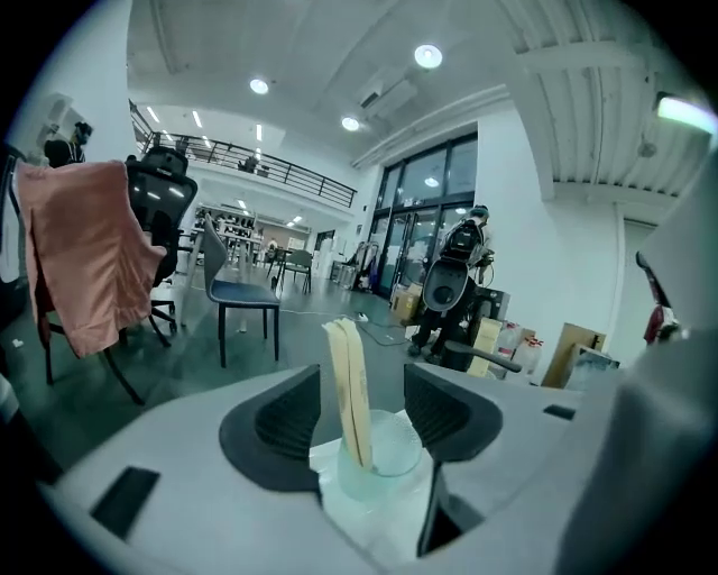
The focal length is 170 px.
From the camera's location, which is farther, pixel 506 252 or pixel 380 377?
pixel 506 252

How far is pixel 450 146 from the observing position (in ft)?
10.44

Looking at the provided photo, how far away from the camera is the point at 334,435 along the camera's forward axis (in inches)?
22.75

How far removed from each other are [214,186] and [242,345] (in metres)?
5.76

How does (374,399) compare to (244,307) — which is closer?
(244,307)

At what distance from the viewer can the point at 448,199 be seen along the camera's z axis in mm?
3198

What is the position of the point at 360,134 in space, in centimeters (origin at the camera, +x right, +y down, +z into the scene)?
(-3.7, -492.8, 449.5)

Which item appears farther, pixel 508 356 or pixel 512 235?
pixel 512 235

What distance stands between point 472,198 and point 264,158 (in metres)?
6.13

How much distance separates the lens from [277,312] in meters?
0.95

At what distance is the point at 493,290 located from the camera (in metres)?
1.60

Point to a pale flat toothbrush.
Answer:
(350, 386)

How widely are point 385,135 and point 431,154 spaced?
5.893 ft

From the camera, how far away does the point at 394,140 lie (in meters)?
3.98

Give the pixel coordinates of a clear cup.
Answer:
[376, 456]

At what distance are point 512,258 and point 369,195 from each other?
14.983 feet

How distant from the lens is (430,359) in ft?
4.78

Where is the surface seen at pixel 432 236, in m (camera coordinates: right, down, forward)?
(1.564, -1.050, 3.512)

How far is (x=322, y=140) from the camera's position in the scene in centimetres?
488.3
